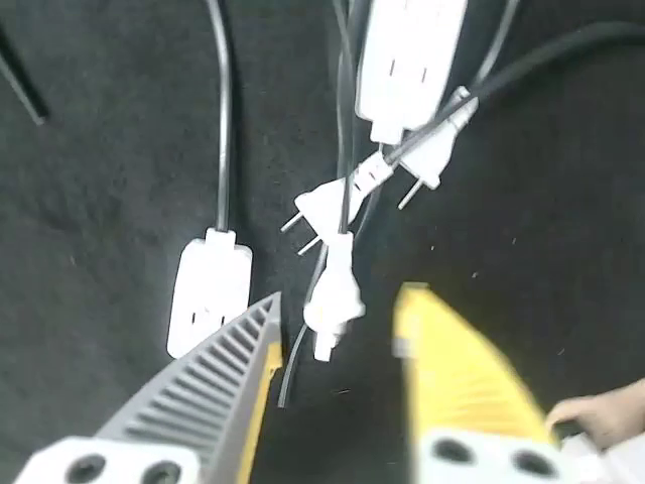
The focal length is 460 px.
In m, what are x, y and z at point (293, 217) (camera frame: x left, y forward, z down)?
(0.008, 0.201, -0.008)

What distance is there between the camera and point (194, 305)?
0.205 meters

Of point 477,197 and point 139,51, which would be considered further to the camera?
point 477,197

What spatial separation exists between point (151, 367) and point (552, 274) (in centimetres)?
19.3

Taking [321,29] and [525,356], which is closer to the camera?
[321,29]

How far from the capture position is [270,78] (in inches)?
7.25

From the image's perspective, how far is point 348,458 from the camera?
0.238 meters

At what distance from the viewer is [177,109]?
0.611ft

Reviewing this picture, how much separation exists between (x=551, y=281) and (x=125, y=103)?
20.3 centimetres

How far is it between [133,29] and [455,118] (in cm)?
13.2

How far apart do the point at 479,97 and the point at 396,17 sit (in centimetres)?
4.6

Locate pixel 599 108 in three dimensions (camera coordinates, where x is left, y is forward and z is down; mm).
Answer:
(-121, 193, -53)

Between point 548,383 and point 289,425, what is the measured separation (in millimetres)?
131

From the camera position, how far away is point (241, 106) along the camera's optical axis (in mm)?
187

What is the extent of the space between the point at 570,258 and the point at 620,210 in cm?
3.0

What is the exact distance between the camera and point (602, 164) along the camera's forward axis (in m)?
0.200

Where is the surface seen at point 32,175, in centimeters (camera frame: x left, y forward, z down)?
(11.6, 19.2, -2.5)

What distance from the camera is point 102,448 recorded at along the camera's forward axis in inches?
2.89

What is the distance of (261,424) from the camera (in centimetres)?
23.0

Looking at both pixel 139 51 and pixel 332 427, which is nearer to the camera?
pixel 139 51

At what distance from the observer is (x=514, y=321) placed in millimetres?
220

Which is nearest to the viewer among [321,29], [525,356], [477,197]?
[321,29]

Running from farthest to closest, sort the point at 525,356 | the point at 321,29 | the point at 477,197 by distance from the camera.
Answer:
the point at 525,356 → the point at 477,197 → the point at 321,29
